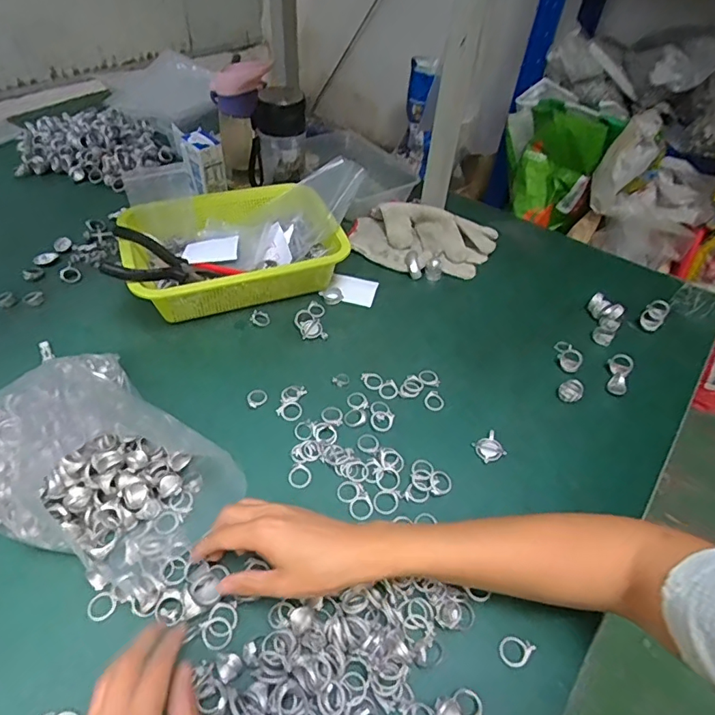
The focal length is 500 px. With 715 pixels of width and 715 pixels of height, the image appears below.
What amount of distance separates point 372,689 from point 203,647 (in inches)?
5.14

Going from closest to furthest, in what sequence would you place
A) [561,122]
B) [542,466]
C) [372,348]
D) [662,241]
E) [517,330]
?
1. [542,466]
2. [372,348]
3. [517,330]
4. [662,241]
5. [561,122]

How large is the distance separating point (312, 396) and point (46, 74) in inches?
79.97

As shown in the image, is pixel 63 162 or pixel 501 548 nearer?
pixel 501 548

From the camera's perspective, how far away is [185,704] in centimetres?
30.0

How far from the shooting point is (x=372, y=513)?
1.527 ft

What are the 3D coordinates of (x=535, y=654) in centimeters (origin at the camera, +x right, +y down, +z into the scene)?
(13.8, 22.9, 38.8)

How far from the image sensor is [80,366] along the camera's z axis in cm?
53.7

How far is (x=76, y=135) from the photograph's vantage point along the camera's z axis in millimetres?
871

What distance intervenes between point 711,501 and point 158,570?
4.627ft

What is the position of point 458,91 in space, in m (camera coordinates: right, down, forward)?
(0.142, -0.375, 0.709)

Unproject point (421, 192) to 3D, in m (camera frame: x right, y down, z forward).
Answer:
(0.106, -0.272, 0.829)

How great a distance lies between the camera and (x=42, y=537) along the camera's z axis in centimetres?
40.9

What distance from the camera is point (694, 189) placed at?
4.884 feet

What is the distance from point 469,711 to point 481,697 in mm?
13

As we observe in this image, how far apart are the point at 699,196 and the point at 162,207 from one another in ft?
5.024

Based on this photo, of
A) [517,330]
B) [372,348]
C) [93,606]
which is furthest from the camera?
[517,330]

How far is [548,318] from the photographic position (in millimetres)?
691

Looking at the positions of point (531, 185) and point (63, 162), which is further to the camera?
point (531, 185)

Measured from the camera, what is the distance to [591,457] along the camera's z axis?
0.527m

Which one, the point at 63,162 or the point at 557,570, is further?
the point at 63,162

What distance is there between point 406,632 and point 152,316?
0.470 meters

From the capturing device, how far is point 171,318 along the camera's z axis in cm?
60.9
